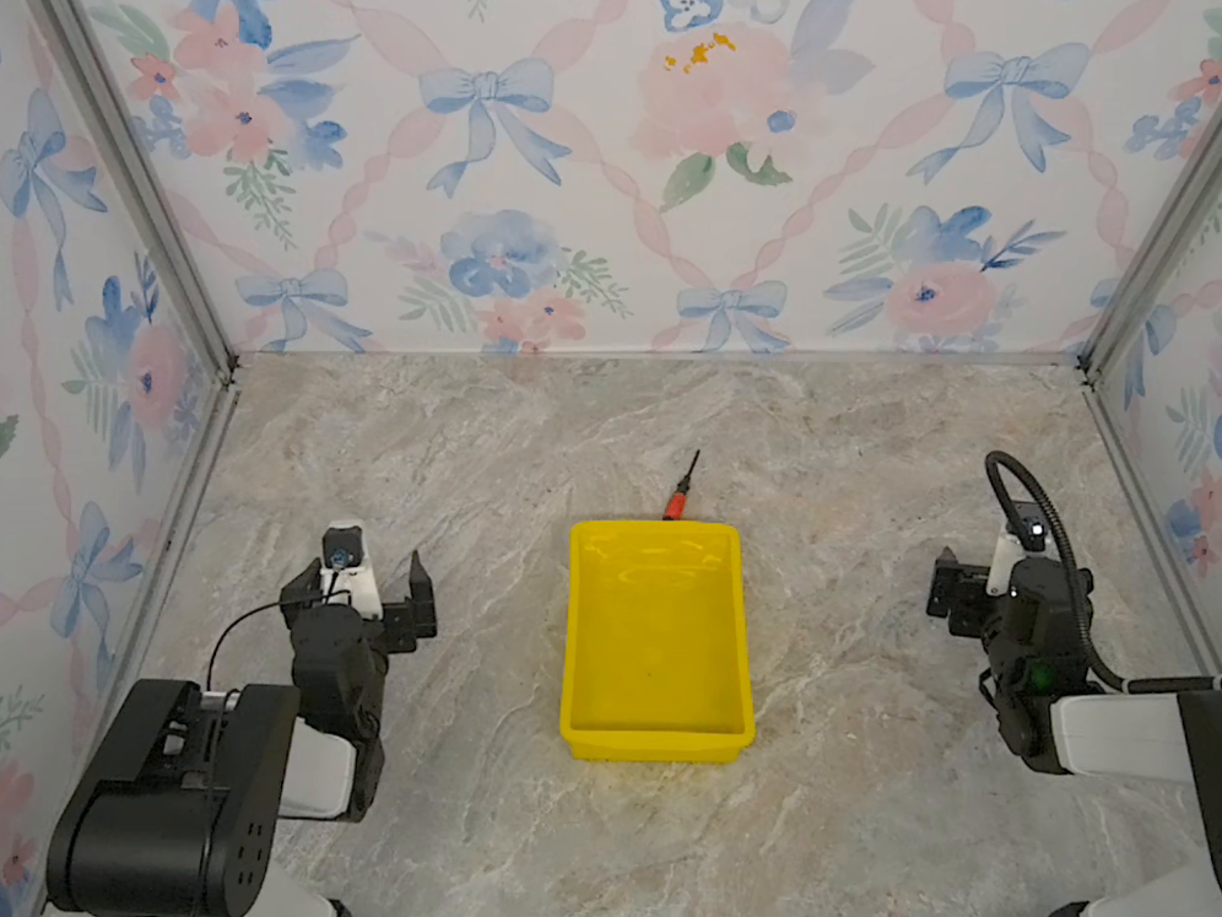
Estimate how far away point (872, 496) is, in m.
1.090
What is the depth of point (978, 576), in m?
0.860
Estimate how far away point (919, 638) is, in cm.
97.1
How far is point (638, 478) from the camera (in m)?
1.106
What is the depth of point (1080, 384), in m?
1.229
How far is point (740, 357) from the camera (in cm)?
124.8
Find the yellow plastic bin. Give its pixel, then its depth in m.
(657, 658), 0.955 m
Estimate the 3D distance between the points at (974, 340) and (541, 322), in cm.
58.9
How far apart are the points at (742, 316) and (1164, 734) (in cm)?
76.0
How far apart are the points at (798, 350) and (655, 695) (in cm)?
54.9
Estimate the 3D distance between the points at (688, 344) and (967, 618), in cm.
53.6
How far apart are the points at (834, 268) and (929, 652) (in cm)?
48.5
